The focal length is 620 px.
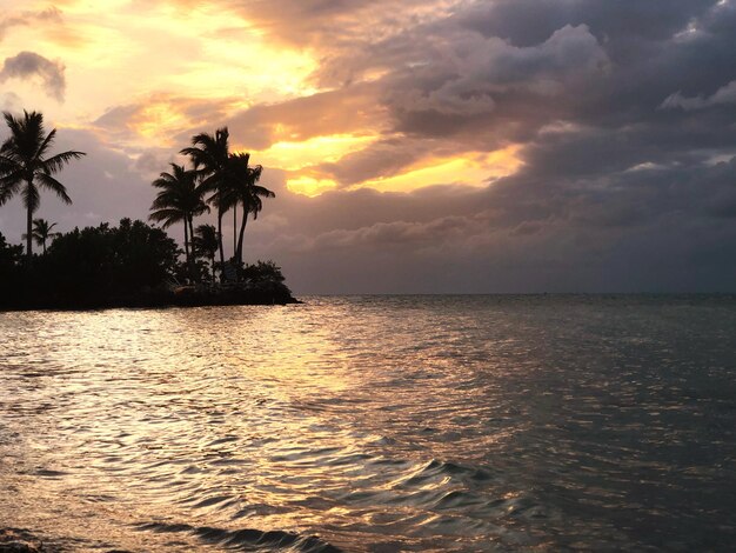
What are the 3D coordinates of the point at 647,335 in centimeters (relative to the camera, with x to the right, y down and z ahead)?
(1346, 286, 2972)

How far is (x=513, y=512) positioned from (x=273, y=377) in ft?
32.2

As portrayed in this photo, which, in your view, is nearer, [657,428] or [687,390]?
[657,428]

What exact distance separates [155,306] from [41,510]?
57.2 m

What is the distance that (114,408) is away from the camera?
10.2 m

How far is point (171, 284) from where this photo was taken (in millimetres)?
63344

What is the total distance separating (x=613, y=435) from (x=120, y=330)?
2582 centimetres

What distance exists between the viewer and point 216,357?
1916cm

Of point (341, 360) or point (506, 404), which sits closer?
point (506, 404)

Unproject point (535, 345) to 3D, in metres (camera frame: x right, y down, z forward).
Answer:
(6.56, 2.69, 24.14)

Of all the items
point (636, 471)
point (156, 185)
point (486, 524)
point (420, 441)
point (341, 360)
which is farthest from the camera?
point (156, 185)

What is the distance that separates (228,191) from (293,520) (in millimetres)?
57773

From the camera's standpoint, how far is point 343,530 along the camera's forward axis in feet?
16.3

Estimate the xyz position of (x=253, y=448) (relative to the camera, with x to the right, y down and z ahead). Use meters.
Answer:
(-1.44, 2.16, 7.73)

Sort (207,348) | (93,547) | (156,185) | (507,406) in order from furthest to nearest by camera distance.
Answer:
(156,185) > (207,348) > (507,406) > (93,547)

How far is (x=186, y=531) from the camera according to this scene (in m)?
4.80

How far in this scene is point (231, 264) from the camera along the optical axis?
72.6 m

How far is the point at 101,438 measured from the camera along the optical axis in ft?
26.5

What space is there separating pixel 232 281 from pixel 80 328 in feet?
122

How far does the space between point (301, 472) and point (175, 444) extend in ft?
6.92

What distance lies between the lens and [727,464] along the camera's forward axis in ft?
24.1

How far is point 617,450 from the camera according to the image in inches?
313

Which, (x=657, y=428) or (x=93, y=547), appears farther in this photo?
(x=657, y=428)
